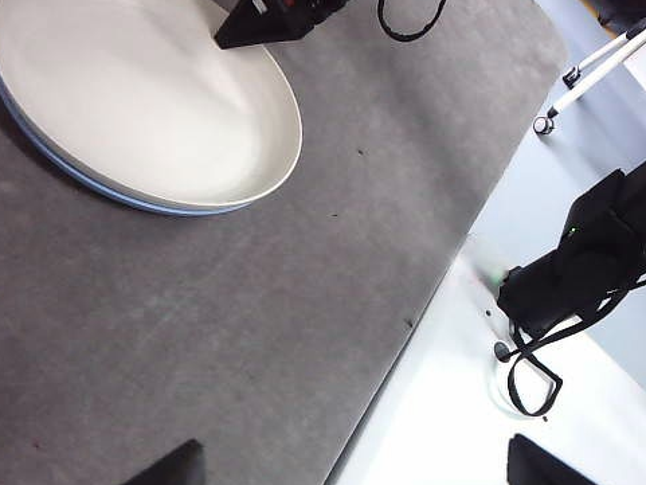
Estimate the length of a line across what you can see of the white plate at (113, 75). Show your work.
Real size ≈ 20.8 cm
Opposite edges: (6, 99), (294, 99)
Size in the image = 294 - 6 = 288 px
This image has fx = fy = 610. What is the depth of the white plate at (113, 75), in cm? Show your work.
Distance = focal length × real size / size in the image = 610 × 20.8 / 288 = 44.1 cm
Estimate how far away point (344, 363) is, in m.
0.440
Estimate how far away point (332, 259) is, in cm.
47.2
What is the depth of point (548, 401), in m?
0.553
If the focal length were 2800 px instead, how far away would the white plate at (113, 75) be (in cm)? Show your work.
Distance = focal length × real size / size in the image = 2800 × 20.8 / 288 = 202.2 cm
